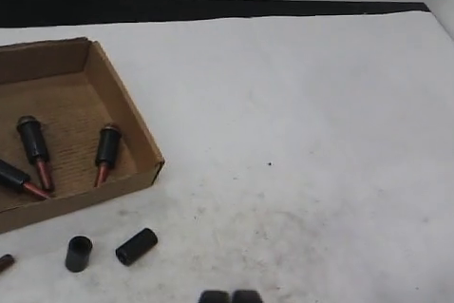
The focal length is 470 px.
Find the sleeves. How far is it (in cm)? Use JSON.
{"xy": [136, 247], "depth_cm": 39.6}
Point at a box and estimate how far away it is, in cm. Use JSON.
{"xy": [72, 203], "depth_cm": 39.3}
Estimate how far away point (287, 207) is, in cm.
49.4
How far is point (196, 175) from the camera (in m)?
0.474
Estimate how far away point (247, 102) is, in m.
0.553
